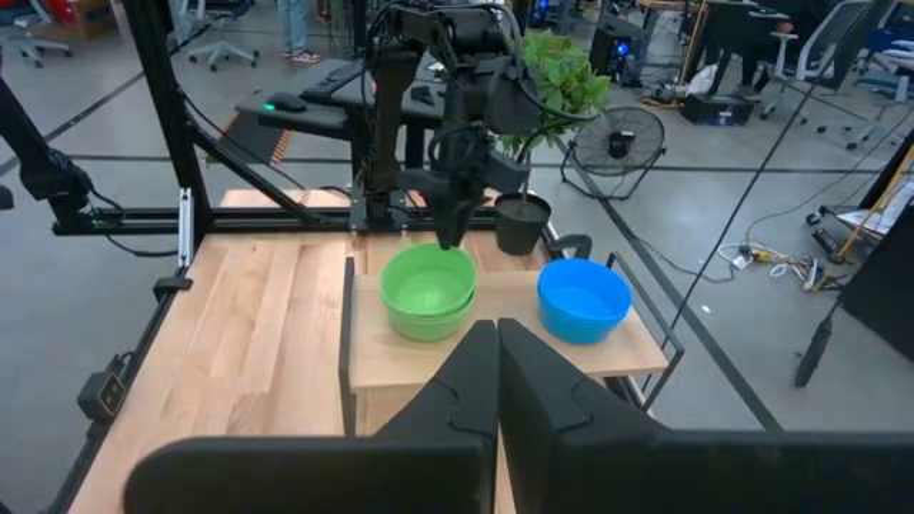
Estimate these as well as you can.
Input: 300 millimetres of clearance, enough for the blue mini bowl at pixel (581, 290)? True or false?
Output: True
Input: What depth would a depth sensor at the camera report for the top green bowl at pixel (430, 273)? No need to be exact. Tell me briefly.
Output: Close to 629 millimetres.
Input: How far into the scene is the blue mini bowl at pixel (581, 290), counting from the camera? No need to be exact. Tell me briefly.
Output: Its depth is about 631 millimetres.
